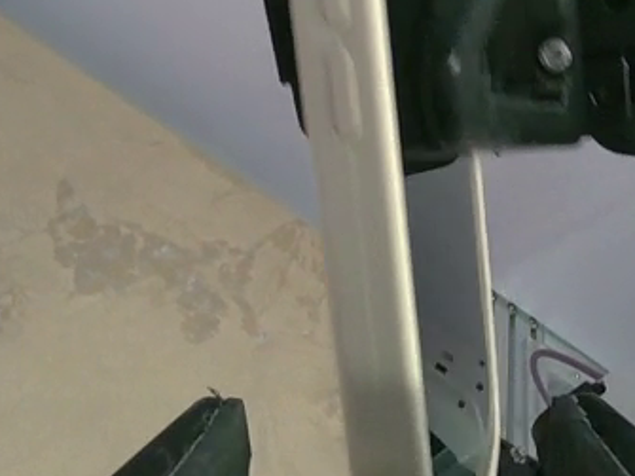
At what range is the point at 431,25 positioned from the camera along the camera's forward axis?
0.124m

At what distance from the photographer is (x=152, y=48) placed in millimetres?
772

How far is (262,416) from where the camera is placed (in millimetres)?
538

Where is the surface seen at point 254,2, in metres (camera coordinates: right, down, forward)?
(-0.062, -0.233, 0.726)

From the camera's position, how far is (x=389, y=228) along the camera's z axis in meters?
0.095

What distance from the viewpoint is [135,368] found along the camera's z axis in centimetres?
50.9

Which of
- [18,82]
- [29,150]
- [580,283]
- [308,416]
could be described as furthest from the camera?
[580,283]

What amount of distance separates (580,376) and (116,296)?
1.727 ft

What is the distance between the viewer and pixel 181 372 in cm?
52.5

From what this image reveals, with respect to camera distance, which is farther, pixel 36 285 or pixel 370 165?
pixel 36 285

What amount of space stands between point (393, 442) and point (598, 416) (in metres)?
0.032

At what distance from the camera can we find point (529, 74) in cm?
16.3

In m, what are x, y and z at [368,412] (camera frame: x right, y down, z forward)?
(0.007, 0.024, 0.104)

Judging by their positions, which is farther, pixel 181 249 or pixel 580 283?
pixel 580 283

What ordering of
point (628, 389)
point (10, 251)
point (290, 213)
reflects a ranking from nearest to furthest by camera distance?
point (628, 389) → point (10, 251) → point (290, 213)

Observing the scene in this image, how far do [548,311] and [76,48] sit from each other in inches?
23.36

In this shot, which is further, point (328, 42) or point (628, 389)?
point (628, 389)

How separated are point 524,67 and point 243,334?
0.449 meters

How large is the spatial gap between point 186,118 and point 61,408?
40.8 centimetres

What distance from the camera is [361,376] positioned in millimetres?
102

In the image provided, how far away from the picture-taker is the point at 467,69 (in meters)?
0.123

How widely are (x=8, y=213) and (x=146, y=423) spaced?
0.610ft

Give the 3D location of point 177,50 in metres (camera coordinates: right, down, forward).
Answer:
(-0.144, -0.194, 0.767)
